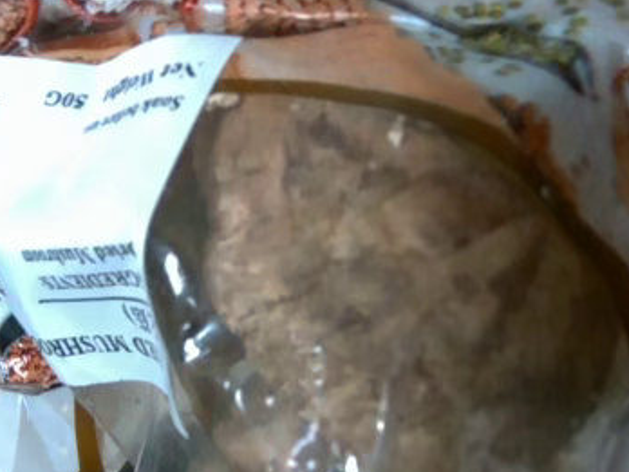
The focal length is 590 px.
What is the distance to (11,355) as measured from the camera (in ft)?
0.358

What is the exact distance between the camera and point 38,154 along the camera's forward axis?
9.5 cm

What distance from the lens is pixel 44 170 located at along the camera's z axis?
0.306 feet

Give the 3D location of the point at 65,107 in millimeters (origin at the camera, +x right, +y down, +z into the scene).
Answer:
(-41, -21, 95)

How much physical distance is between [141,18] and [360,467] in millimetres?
78

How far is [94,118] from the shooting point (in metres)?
0.093

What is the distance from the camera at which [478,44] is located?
4.03 inches

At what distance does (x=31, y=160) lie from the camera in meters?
0.095

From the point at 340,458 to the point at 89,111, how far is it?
0.217 ft

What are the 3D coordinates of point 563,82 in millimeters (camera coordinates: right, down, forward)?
(42, -26, 104)

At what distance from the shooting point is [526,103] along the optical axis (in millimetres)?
102

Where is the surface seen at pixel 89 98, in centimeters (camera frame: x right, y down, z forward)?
(-3.7, -2.3, 9.4)

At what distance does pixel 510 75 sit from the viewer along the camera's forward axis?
10.2 cm

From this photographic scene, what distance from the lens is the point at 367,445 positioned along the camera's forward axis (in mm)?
70
